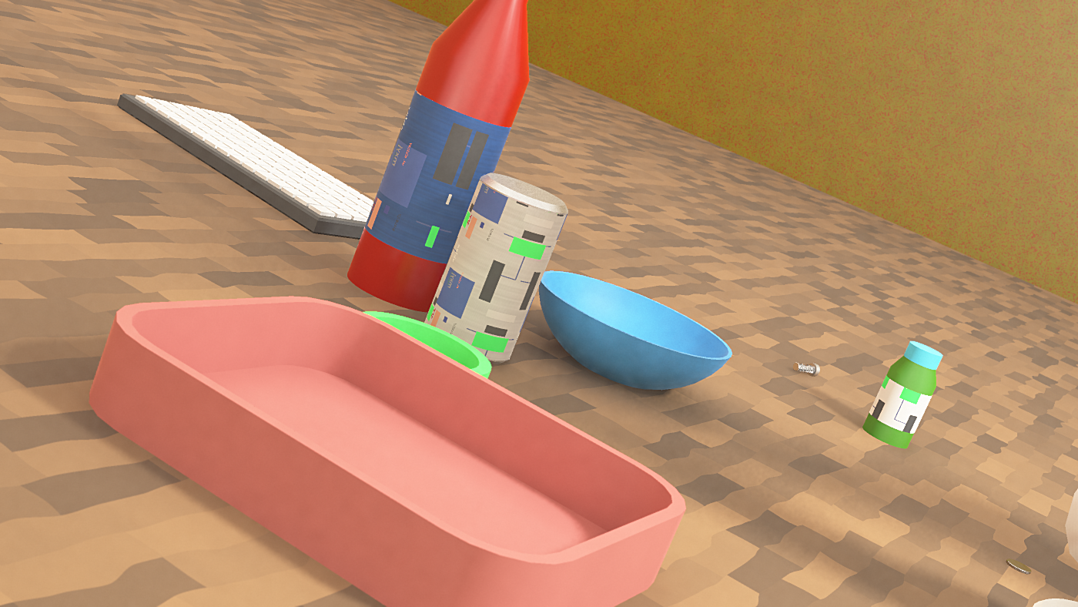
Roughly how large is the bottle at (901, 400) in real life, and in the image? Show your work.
Actual size ≈ 8.9 cm
Endpoints: (883, 440), (927, 346)
Apparent size = √((927 - 883)² + (440 - 346)²) = 104 px
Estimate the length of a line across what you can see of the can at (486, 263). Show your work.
Actual size ≈ 6.5 cm
Endpoints: (452, 250), (538, 285)
Apparent size = √((538 - 452)² + (285 - 250)²) = 93 px
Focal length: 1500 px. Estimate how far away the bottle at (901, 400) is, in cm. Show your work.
Distance from the camera = focal length × actual size / apparent size = 1500 × 8.9 / 104 = 128.4 cm
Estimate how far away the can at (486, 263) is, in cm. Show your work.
Distance from the camera = focal length × actual size / apparent size = 1500 × 6.5 / 93 = 104.8 cm
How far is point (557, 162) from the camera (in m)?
2.204
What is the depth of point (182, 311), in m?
0.769
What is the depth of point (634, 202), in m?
2.121
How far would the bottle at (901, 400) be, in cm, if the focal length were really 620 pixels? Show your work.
Distance from the camera = focal length × actual size / apparent size = 620 × 8.9 / 104 = 53.1 cm
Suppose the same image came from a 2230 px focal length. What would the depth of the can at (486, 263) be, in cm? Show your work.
Distance from the camera = focal length × actual size / apparent size = 2230 × 6.5 / 93 = 155.9 cm
